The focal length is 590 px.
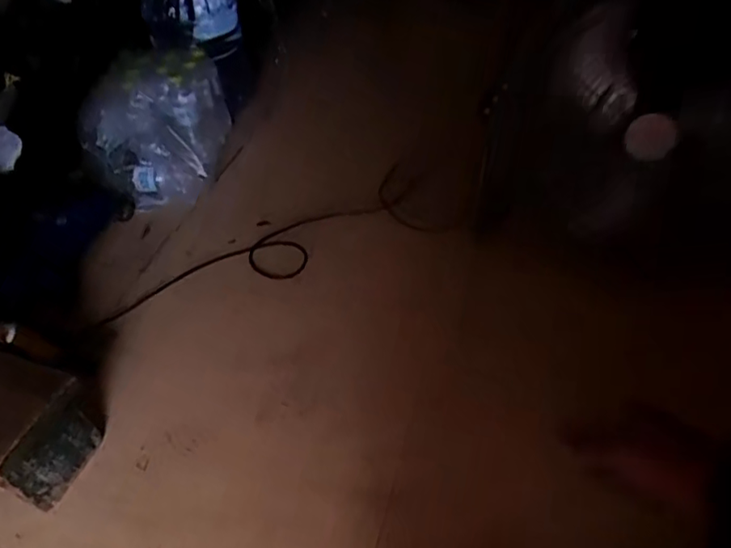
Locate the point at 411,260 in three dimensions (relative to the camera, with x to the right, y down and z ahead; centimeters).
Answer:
(10.2, -3.0, 132.6)

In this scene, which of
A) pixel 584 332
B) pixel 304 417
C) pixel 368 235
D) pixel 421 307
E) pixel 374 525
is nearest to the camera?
pixel 374 525

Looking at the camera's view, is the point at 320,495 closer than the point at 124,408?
Yes

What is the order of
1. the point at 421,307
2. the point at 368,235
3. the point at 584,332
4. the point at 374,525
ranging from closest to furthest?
the point at 374,525
the point at 368,235
the point at 421,307
the point at 584,332

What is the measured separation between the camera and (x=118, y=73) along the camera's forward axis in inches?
56.81

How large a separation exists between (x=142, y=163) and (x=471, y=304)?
0.834 m

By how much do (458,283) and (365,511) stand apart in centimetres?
66.5

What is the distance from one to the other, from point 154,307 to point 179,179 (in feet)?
1.153

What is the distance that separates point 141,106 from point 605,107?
38.16 inches

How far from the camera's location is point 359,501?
2.760 ft

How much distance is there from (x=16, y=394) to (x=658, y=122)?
106.6 centimetres

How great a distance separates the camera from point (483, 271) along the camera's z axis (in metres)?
1.349

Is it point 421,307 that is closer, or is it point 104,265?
point 104,265

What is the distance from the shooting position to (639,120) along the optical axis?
0.962 metres

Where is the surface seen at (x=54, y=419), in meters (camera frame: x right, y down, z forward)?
(-0.444, 0.209, 0.850)

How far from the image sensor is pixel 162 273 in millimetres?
1227

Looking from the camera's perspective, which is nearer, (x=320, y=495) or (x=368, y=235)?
(x=320, y=495)

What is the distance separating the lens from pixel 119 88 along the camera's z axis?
4.311 ft

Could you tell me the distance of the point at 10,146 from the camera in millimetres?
955

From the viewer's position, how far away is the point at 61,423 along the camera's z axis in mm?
862

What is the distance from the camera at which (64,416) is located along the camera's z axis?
0.867m

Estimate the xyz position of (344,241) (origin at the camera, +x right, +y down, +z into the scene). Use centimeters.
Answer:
(-4.4, -7.0, 126.3)

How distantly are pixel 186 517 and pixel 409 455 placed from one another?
32.4 centimetres
